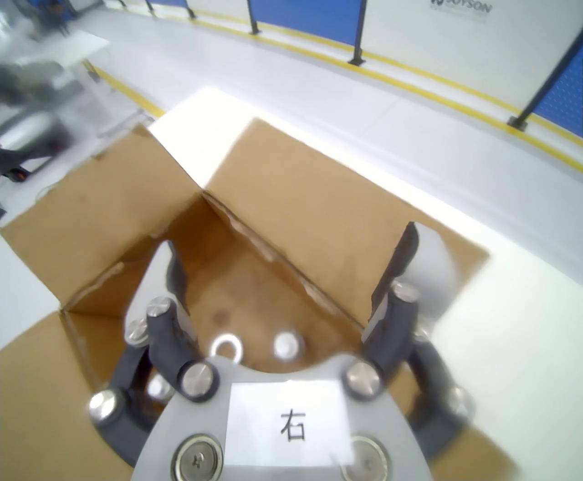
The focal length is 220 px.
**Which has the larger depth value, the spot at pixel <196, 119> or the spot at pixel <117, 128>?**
The spot at pixel <117, 128>.

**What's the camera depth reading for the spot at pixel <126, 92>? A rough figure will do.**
2243 mm.

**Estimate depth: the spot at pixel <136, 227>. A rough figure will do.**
283 mm.

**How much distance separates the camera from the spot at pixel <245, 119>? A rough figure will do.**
599 mm.

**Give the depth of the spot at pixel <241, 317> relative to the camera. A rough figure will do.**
372 mm.

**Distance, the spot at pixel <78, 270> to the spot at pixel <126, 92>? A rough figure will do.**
2910 mm.

